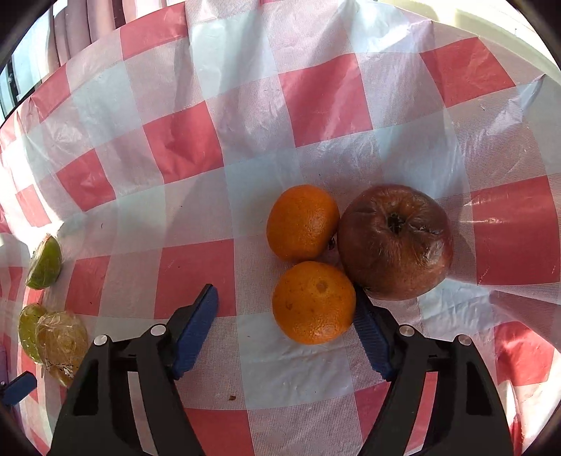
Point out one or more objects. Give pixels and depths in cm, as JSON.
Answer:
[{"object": "brown wrinkled apple", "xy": [394, 242], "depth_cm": 8.4}]

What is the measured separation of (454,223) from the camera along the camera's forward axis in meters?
0.099

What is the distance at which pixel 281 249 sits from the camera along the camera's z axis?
0.121 m

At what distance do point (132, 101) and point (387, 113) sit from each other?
0.586 feet

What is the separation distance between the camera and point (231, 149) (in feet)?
0.485

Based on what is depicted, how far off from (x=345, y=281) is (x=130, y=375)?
14.2cm

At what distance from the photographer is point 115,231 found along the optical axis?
0.510 feet

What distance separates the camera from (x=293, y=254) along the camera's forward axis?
117 mm

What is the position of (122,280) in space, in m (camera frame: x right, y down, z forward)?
(-0.121, 0.036, 0.130)

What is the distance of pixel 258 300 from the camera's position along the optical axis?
0.124 meters

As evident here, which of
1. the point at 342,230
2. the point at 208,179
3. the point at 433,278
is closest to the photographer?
the point at 433,278

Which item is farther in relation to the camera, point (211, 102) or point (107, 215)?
point (107, 215)

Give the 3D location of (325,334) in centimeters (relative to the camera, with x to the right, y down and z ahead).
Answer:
(2.0, 4.6, 8.9)

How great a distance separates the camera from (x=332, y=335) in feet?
0.295

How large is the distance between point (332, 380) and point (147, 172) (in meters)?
0.198

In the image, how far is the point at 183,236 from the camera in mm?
152

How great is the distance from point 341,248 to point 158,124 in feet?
0.496

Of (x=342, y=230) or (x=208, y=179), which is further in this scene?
(x=208, y=179)
